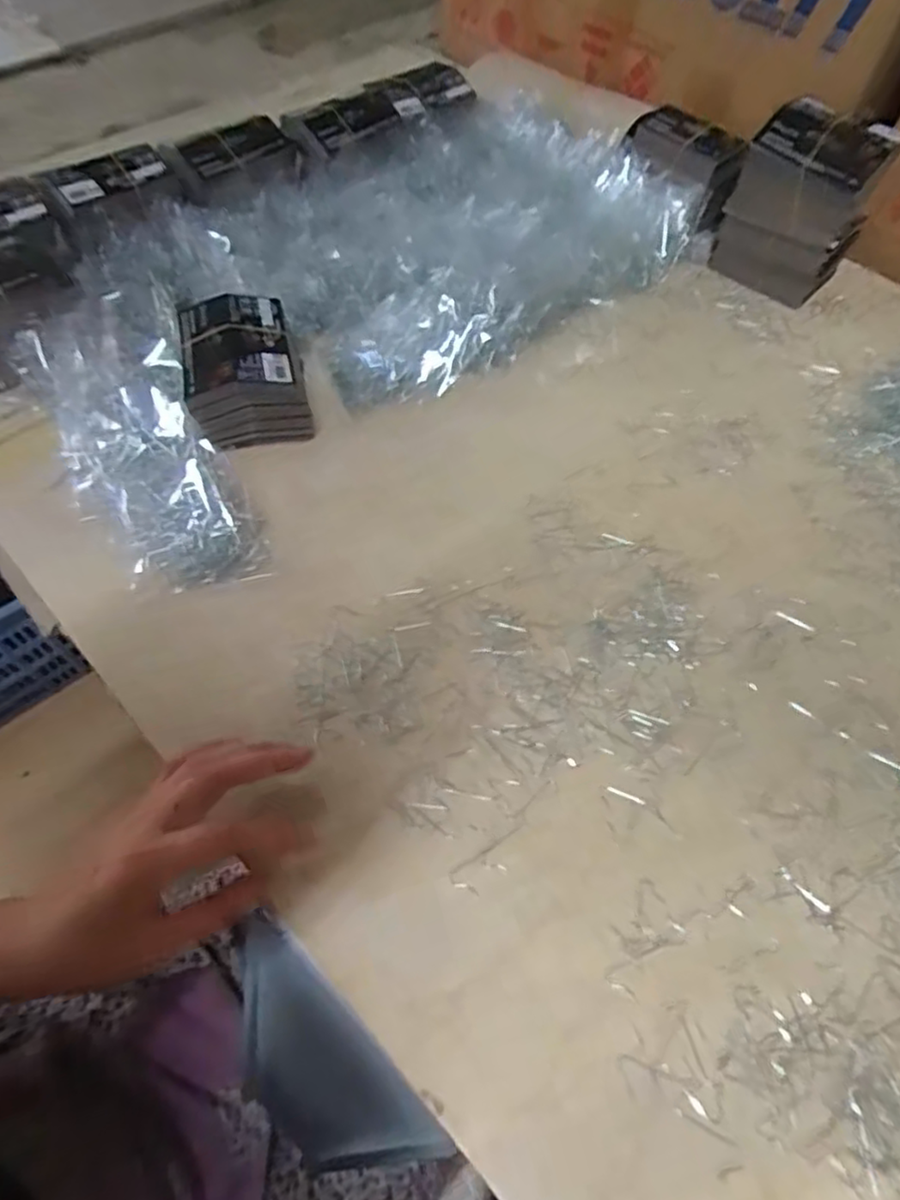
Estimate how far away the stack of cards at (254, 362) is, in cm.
50.8
